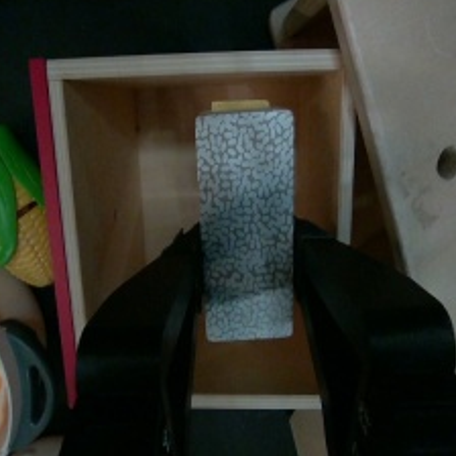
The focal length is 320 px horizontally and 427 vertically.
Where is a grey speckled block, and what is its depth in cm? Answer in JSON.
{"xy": [245, 159], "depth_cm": 11.4}
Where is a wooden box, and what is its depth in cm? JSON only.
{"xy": [117, 141], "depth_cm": 17.7}
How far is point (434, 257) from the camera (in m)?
0.12
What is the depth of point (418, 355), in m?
0.07
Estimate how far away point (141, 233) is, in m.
0.22
